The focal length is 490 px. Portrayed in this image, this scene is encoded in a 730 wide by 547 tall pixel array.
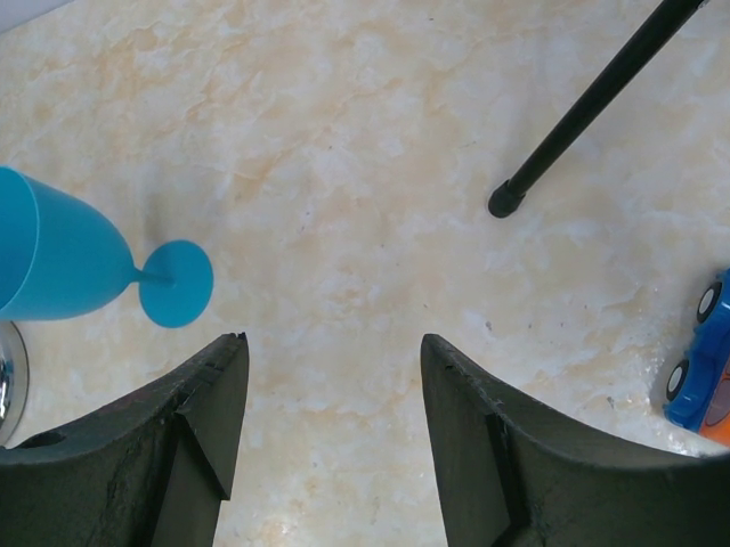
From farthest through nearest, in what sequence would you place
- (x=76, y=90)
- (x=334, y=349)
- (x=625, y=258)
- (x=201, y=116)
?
(x=76, y=90) → (x=201, y=116) → (x=334, y=349) → (x=625, y=258)

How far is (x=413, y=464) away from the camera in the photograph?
0.332 meters

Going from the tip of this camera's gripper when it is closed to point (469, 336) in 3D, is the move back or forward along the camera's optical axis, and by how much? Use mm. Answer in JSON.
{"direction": "forward", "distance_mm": 186}

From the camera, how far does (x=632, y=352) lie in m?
0.305

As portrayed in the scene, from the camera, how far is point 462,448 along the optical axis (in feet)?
0.329

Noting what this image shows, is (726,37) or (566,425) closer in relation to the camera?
(566,425)

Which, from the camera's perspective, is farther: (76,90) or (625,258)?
(76,90)

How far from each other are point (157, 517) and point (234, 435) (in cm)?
5.5

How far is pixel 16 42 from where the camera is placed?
519 millimetres

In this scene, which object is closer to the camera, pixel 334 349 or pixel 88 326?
pixel 334 349

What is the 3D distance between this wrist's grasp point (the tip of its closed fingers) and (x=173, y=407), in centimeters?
6.5

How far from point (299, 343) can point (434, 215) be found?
137 millimetres

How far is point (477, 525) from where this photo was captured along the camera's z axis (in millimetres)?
89

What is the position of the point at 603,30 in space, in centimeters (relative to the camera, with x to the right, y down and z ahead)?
(16.2, -16.5, 34.0)

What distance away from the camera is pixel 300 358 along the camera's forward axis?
1.205 ft

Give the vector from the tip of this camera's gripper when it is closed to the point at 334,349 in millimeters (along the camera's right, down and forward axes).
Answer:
(-12, 34, 212)

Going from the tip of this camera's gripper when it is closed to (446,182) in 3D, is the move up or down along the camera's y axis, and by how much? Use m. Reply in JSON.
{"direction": "up", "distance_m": 0.086}

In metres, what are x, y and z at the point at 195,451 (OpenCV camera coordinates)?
(-0.033, 0.035, 0.095)

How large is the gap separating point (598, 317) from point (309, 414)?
8.11 inches

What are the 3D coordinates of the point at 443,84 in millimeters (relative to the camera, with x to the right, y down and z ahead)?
(57, -140, 367)

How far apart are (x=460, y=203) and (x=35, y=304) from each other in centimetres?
27.0

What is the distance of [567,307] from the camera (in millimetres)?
320

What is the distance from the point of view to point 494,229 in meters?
0.341

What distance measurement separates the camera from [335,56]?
0.398m

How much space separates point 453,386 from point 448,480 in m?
0.023

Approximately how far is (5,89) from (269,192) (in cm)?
36.1

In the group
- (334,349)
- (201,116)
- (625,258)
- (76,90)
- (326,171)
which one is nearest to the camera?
(625,258)
